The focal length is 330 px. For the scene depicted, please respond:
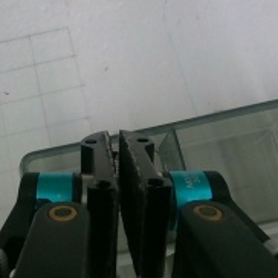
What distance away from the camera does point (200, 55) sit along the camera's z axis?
19.9 cm

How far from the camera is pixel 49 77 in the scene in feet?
0.615

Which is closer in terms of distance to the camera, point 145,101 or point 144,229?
point 144,229

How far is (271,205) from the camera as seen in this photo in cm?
17.9

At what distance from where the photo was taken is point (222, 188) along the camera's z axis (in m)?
0.085

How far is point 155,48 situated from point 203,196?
0.132m

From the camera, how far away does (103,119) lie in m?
0.183

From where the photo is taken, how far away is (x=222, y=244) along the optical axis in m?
0.063

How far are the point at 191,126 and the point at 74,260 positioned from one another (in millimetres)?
104

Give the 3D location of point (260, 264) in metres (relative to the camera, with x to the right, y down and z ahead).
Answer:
(0.020, 0.021, 0.058)

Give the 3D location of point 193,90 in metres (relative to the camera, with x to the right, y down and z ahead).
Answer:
(0.029, -0.026, 0.192)

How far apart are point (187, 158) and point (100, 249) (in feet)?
0.353

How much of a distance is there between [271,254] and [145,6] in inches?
6.92

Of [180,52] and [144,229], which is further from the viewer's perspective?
[180,52]

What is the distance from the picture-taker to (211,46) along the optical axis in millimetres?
201

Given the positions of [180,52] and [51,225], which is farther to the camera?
[180,52]

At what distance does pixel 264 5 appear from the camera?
8.31 inches

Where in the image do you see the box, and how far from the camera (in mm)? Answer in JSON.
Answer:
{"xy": [252, 156], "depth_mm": 184}
